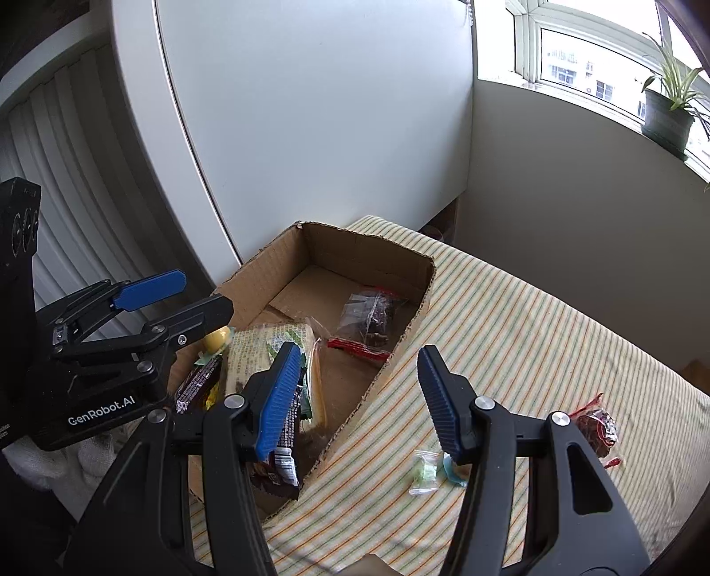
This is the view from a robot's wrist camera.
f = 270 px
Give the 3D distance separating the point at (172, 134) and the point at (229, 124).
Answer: 6 cm
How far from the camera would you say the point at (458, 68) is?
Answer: 42 cm
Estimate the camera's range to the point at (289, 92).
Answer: 23 cm
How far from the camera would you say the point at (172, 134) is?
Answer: 16 cm
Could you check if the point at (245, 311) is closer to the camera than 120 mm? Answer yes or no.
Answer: no
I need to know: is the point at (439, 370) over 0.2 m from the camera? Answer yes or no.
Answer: no
